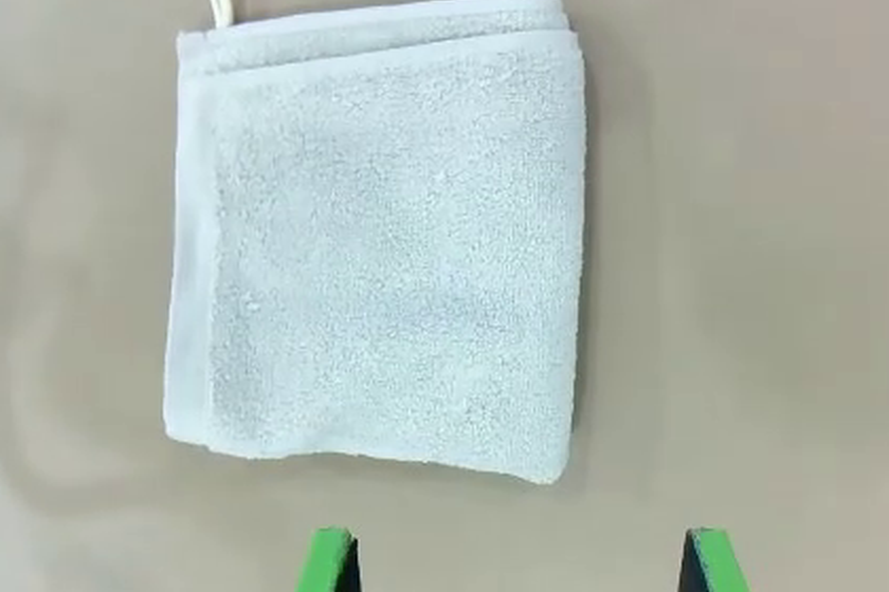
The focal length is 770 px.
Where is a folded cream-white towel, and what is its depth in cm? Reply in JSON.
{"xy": [375, 235], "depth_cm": 31.8}
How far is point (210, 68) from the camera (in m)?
0.315
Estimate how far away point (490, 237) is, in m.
0.307
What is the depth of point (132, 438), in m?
0.376
